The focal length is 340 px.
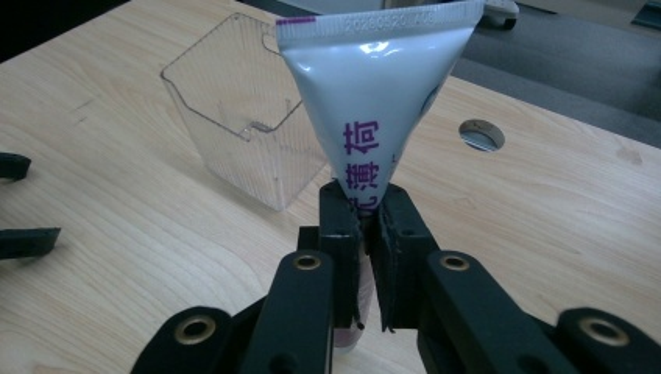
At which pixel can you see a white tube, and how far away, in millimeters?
(371, 100), 76 millimeters

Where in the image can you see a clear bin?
(242, 109)

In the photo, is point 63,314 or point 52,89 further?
point 52,89

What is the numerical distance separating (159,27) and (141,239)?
34.4 centimetres

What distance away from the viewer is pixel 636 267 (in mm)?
283

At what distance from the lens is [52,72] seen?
16.26 inches

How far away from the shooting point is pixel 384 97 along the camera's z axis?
7.6cm

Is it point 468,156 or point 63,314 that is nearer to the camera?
point 63,314

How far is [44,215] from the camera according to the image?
0.978 feet

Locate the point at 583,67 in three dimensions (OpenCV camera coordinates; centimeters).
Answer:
(110.5, -51.8, 146.3)

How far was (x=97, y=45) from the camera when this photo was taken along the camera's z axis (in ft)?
1.469

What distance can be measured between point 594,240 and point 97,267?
0.421 meters

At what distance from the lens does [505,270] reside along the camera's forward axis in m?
0.278

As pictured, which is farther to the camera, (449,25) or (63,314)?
(63,314)

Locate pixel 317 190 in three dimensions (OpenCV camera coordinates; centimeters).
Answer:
(-1.2, 0.4, 32.0)

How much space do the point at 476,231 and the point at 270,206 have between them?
0.604 feet

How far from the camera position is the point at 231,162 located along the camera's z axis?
28.2cm

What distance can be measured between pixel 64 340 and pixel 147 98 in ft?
0.855

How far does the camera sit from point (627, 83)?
55.30 inches
